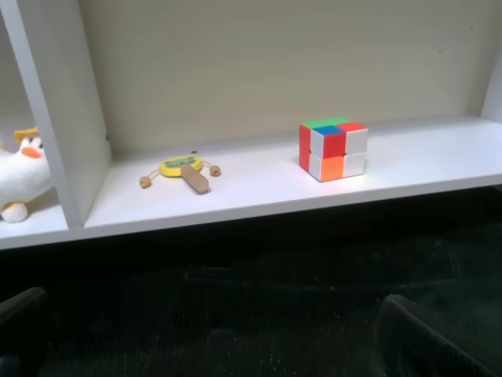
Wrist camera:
1. Along the approach axis only, how far from the fingertips to the colour cube at <334, 137>?
24.3 centimeters.
2. What's the approach distance from the fingertips to the round yellow cat-faced rattle drum at <182, 167>?
29.6 centimeters.
3. Where does the colour cube at <334, 137> sit laterally compared with the fingertips?
Right by 11.0 centimeters.
